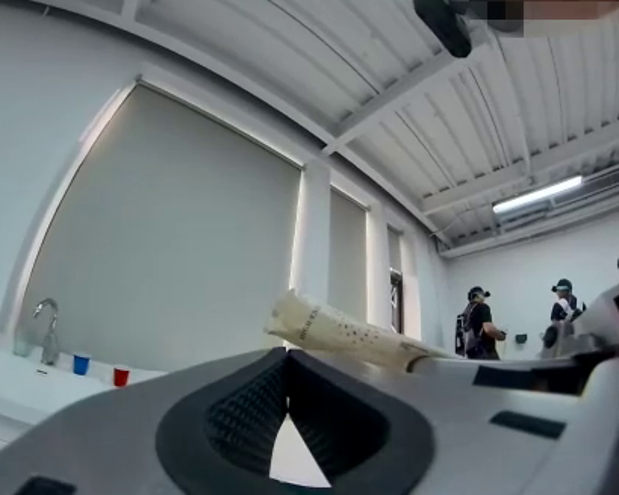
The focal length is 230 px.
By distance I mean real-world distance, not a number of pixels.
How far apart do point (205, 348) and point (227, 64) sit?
189.0 cm

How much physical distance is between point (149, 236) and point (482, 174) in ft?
11.34

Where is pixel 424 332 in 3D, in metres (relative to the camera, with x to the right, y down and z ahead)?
(1.468, 1.075, 2.705)

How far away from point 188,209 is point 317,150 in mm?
1296

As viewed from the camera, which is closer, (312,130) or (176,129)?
(176,129)

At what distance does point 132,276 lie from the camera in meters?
0.98

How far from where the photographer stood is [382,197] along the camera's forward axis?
2688 mm

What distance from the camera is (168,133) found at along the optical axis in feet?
4.15

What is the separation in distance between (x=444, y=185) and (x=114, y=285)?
3449mm

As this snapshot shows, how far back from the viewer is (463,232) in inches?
153.40

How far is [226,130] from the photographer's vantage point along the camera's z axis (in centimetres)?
160.4

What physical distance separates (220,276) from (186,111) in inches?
49.38

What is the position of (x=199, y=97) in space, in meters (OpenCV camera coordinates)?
(-0.794, -1.109, 1.368)

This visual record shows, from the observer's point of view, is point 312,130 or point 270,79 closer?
point 270,79

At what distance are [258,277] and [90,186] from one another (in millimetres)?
1169

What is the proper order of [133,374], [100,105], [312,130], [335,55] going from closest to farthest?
1. [133,374]
2. [100,105]
3. [335,55]
4. [312,130]

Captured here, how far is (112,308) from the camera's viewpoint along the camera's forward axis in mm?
873

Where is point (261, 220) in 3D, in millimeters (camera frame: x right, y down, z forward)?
(-357, -202, 1650)

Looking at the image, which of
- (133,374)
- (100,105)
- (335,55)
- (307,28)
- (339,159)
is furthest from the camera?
(339,159)

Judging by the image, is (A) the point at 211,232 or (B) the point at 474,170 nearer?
(A) the point at 211,232

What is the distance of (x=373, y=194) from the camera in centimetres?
254.6

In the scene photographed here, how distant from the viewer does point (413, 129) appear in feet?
6.56

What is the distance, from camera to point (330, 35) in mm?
1251
